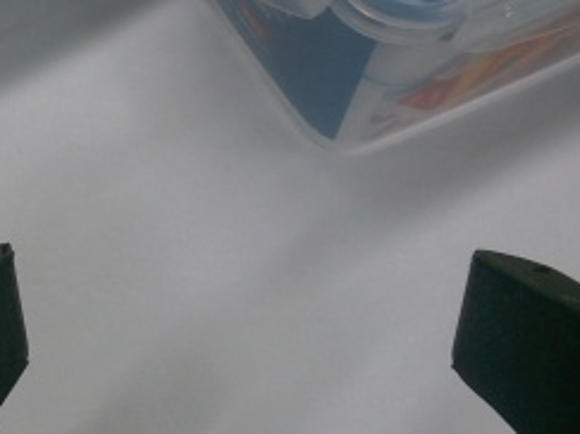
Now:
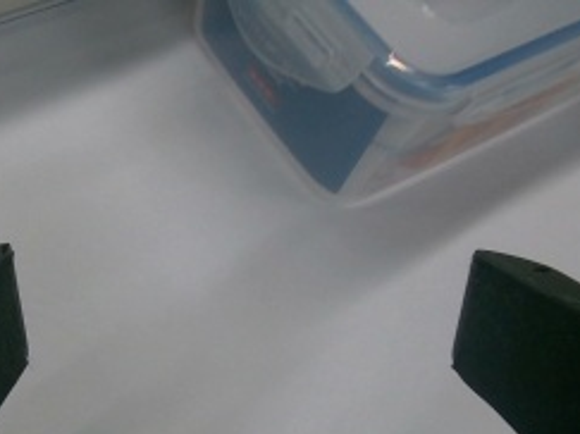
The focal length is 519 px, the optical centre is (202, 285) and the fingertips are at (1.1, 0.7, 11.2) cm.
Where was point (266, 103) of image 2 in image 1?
[259, 42]
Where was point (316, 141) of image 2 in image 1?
[306, 82]
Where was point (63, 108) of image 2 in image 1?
[63, 70]
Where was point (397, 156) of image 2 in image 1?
[396, 92]
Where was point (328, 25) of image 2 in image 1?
out of view
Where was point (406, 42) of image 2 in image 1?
out of view
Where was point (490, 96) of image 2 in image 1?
[490, 13]
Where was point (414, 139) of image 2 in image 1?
[412, 71]
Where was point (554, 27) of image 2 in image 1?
out of view
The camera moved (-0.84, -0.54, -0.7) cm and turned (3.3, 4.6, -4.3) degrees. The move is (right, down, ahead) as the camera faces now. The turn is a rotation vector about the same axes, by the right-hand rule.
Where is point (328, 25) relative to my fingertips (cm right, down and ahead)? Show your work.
Same point in image 1: out of view, so can't triangulate
Estimated depth ~ 14.5 cm
Right of the camera = (x - centre x) * depth / focal length = (328 - 202) * 14.5 / 519 = 3.5 cm
Down from the camera = (y - centre y) * depth / focal length = (25 - 285) * 14.5 / 519 = -7.3 cm
From the fingertips = (right, down, depth) - fingertips = (3.5, -7.3, 14.5) - (1.1, 0.7, 11.2) = (2.4, -8.0, 3.3) cm
Is that point where the fingertips would close? no
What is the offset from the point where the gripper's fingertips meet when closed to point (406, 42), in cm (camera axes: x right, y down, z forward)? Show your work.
Same point in image 1: out of view, so can't triangulate
Estimated depth ~ 14.1 cm
Right of the camera = (x - centre x) * depth / focal length = (406 - 202) * 14.1 / 519 = 5.5 cm
Down from the camera = (y - centre y) * depth / focal length = (42 - 285) * 14.1 / 519 = -6.6 cm
From the fingertips = (right, down, depth) - fingertips = (5.5, -6.6, 14.1) - (1.1, 0.7, 11.2) = (4.4, -7.3, 2.9) cm
Is that point where the fingertips would close? no
